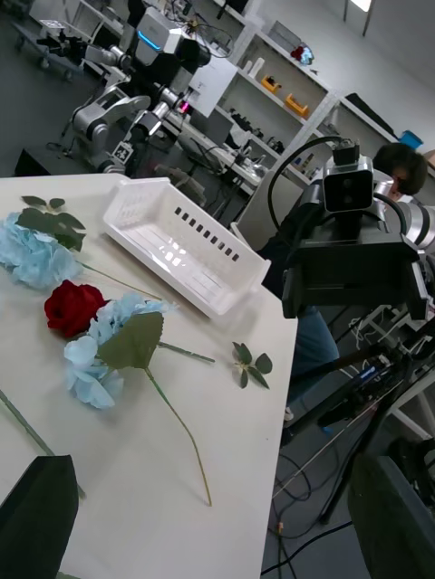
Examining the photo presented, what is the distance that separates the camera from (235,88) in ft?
16.879

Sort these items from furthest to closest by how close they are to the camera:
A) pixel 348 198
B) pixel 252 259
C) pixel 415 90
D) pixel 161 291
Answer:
pixel 415 90 > pixel 252 259 > pixel 161 291 > pixel 348 198

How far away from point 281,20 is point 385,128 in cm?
199.8

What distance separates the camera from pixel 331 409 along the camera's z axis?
4.107ft

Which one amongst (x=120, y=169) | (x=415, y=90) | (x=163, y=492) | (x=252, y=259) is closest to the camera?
(x=163, y=492)

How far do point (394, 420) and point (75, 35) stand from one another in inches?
126.60

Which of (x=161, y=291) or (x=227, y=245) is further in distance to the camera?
(x=227, y=245)

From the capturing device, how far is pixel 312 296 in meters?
0.355

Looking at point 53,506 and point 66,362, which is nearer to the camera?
point 53,506

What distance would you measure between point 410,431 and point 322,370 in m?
1.561

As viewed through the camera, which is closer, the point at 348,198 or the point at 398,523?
the point at 398,523

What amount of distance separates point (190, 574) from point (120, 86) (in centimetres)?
230.5

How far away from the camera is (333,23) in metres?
4.523

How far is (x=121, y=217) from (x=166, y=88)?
1562mm

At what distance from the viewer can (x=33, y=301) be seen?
51.5 centimetres

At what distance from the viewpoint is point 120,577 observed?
32.9cm

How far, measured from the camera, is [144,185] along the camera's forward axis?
82.4 centimetres

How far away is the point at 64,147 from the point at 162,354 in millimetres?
2503

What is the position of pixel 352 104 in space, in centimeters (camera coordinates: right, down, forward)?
(185.9, -251.6, 476.6)

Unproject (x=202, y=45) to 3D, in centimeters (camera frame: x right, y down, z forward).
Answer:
(-7.0, -132.9, 190.8)

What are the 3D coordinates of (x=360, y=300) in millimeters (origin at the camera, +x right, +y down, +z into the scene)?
(140, 11, 343)

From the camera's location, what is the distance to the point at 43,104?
337.4cm

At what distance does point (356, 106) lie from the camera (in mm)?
4782
